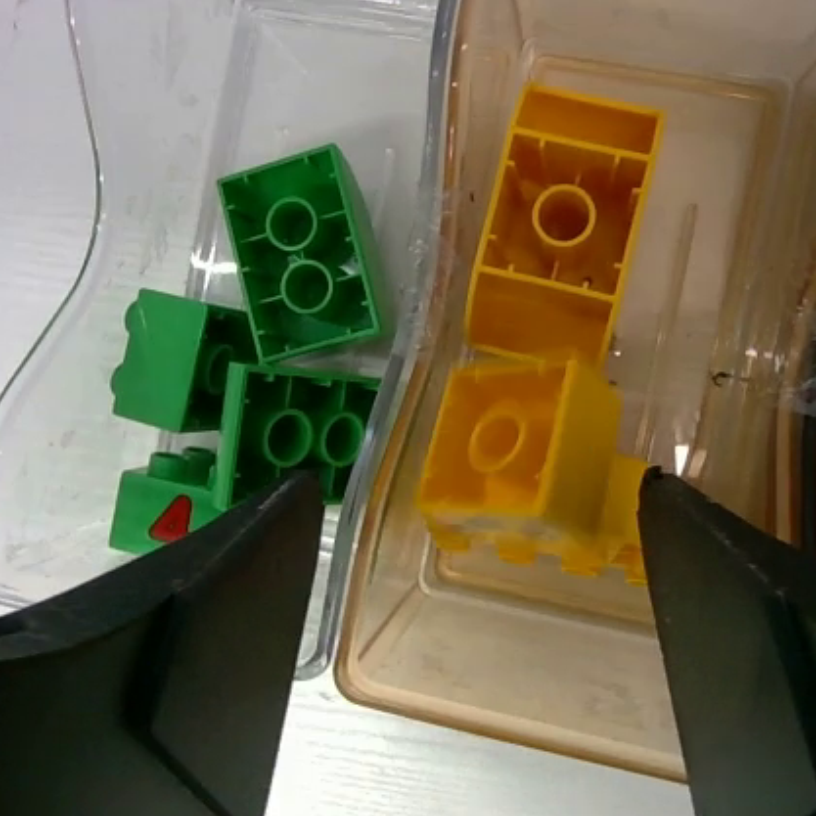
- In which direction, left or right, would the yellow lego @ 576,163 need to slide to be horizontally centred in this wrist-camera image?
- Left
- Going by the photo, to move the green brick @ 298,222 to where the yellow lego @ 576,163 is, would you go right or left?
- Right
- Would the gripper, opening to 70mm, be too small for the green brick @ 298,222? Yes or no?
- No
